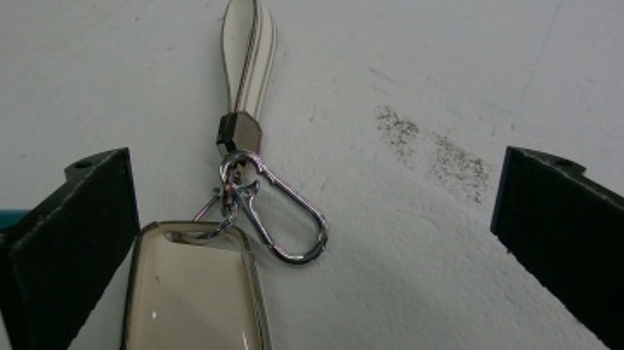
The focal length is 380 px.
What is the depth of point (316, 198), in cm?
14.2
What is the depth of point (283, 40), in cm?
19.2
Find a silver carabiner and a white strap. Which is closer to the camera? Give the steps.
Silver carabiner: at (245, 193), depth ≈ 12.8 cm
White strap: at (250, 30), depth ≈ 16.8 cm
Compare the depths: 12.8 < 16.8
Answer: silver carabiner
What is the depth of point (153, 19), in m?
0.197
